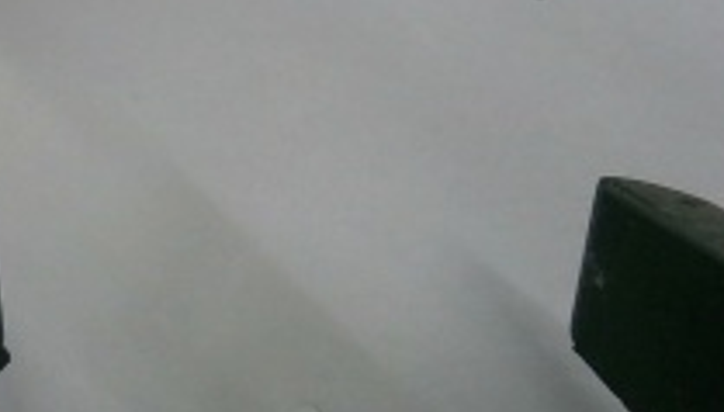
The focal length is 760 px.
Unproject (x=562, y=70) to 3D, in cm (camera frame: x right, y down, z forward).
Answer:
(3.5, -2.4, 14.2)

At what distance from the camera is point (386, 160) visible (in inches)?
5.31

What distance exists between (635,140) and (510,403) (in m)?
0.051

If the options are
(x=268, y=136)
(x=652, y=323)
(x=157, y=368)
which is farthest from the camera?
(x=268, y=136)

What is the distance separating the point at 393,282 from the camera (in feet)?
0.408

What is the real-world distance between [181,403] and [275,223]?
0.034 metres

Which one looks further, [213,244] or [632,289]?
[213,244]

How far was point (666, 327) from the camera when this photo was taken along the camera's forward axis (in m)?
0.079

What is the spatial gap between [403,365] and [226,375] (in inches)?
1.09

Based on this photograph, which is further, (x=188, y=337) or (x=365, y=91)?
(x=365, y=91)

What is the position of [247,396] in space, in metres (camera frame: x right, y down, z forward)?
(-0.018, 0.030, 0.116)

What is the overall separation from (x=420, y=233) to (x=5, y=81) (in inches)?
3.54

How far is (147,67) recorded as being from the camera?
147 millimetres

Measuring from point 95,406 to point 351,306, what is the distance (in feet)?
0.146

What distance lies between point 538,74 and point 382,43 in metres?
0.029

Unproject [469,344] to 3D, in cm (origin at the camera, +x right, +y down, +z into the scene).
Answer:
(1.6, 2.1, 11.9)

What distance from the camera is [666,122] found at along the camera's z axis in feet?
0.448

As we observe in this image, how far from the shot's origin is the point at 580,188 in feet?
0.430

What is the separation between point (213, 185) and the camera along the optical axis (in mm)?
134

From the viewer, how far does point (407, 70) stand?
0.471ft

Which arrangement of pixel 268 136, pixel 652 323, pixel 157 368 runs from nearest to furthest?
1. pixel 652 323
2. pixel 157 368
3. pixel 268 136

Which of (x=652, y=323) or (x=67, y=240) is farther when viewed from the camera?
(x=67, y=240)

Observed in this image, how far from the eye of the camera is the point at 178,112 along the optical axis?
0.141m
